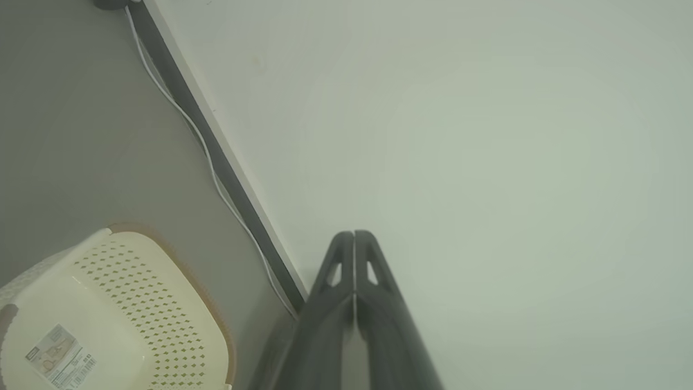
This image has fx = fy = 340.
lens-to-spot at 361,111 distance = 71.1 cm
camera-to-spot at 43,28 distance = 52.1 cm
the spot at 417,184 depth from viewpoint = 76.7 cm
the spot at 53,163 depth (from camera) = 49.2 cm
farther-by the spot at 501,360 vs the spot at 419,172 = 24.0 cm
